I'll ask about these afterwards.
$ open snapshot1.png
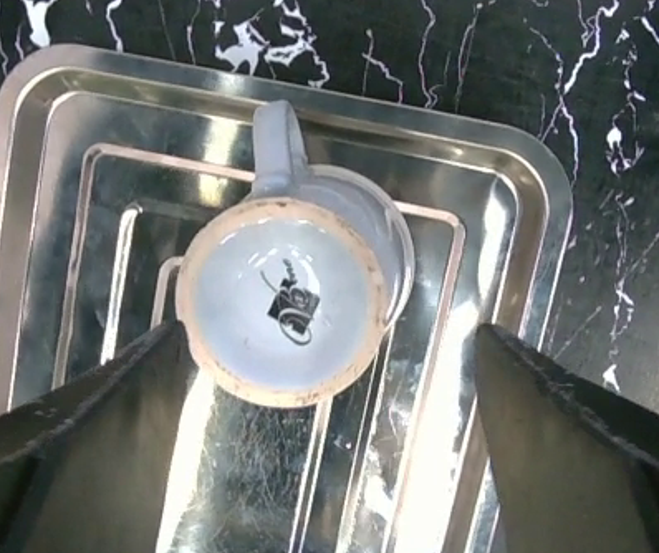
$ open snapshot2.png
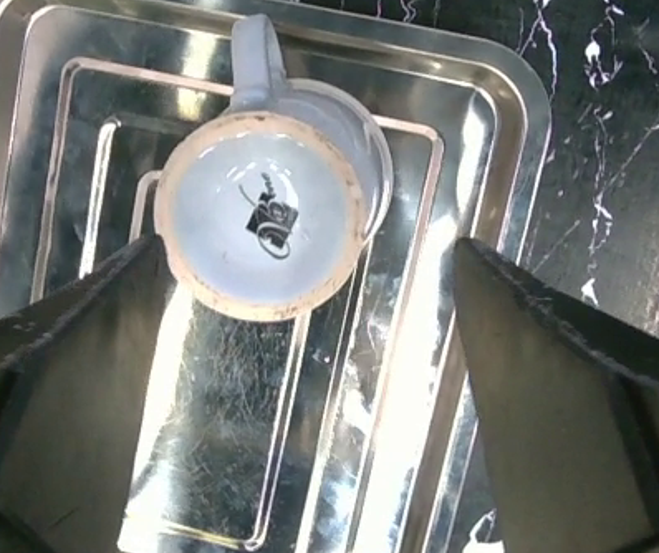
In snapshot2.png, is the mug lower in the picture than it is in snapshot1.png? no
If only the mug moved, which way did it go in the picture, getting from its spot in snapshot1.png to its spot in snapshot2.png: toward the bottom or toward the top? toward the top
